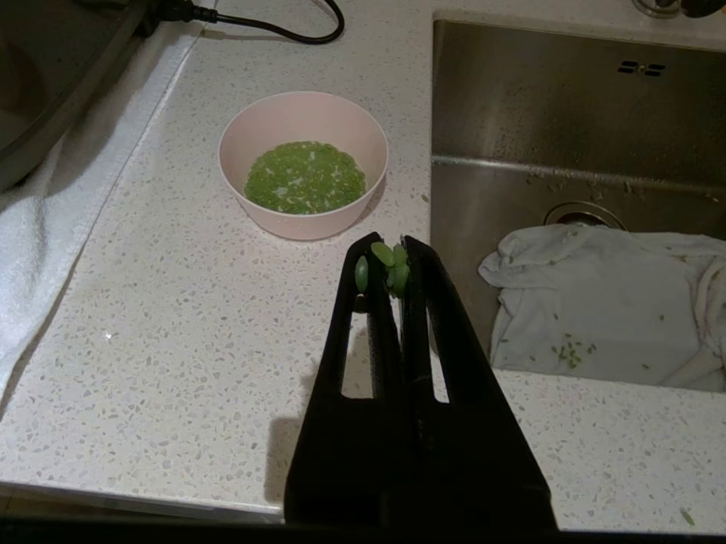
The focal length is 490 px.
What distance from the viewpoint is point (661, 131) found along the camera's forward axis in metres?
0.627

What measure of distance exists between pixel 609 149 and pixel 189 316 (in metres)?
0.585

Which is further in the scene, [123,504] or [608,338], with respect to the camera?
[608,338]

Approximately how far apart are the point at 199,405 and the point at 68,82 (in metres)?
0.234

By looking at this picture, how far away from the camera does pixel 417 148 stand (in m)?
0.416

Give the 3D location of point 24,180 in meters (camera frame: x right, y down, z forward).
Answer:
(-0.250, -0.067, 0.347)

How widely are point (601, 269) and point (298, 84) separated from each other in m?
0.426

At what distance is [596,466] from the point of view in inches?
11.67

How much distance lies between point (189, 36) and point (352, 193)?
0.243 meters

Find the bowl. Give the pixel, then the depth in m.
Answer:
(306, 120), 0.388 m

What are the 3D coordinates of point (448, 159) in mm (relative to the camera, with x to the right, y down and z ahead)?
(118, -158, 687)

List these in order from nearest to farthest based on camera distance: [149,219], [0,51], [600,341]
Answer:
1. [0,51]
2. [149,219]
3. [600,341]

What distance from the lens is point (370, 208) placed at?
38.2cm

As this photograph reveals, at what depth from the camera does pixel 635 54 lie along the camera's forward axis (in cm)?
54.8

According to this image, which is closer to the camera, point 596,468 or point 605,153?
point 596,468

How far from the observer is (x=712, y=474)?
29.8cm

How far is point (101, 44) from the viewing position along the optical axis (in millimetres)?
353

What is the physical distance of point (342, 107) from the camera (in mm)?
378
